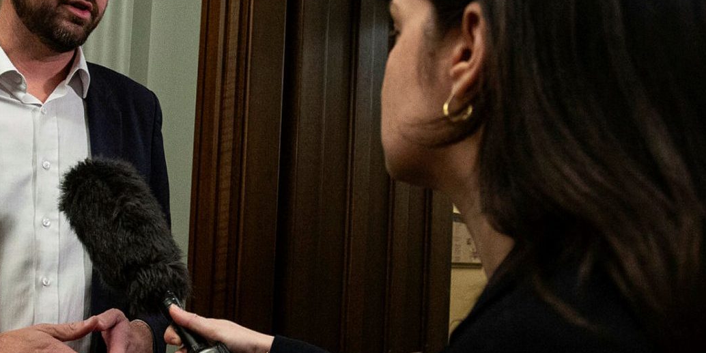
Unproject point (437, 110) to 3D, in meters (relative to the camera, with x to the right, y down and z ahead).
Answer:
(0.08, -0.06, 0.75)

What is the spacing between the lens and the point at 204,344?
1.06m

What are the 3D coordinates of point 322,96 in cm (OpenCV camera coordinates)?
(-8, -21, 206)

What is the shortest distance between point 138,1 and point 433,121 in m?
1.52

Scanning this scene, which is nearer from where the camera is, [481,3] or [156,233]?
[481,3]

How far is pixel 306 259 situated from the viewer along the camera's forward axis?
201 centimetres

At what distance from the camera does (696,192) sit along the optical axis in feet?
1.83

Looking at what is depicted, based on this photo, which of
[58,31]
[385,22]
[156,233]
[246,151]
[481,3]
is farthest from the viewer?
[385,22]

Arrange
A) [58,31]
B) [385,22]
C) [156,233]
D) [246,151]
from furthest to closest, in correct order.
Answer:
[385,22]
[246,151]
[58,31]
[156,233]

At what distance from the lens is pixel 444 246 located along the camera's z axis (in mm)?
2562

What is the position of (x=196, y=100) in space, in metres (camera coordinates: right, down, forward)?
(-0.38, -0.19, 1.94)

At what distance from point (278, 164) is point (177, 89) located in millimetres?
336

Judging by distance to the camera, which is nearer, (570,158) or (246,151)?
(570,158)

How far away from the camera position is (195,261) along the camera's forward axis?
1.88m

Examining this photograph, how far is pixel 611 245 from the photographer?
0.56 m

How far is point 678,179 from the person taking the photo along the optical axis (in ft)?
1.83

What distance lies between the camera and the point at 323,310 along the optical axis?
207cm

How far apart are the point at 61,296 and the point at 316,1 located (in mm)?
1035

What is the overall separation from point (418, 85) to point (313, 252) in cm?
131

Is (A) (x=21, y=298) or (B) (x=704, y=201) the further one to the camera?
(A) (x=21, y=298)

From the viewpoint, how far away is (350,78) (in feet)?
7.14

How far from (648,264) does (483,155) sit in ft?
0.63

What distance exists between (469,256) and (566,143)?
392 cm
